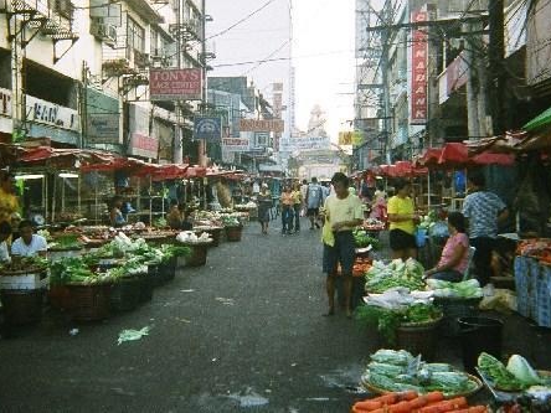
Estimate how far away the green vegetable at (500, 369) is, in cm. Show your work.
Edge pixels: (481, 352), (516, 391)
Actual span ≈ 36.8 cm
Span in the image = √((516 − 481)² + (391 − 352)²) = 52 px
Focal length ≈ 610 px
Distance = focal length × actual span ÷ span in the image = 610 × 36.8 ÷ 52 = 431.7 cm
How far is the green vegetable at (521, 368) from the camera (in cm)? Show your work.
Edge pixels: (509, 356), (538, 384)
Actual span ≈ 27.8 cm
Span in the image = √((538 − 509)² + (384 − 356)²) = 40 px
Distance = focal length × actual span ÷ span in the image = 610 × 27.8 ÷ 40 = 423.9 cm
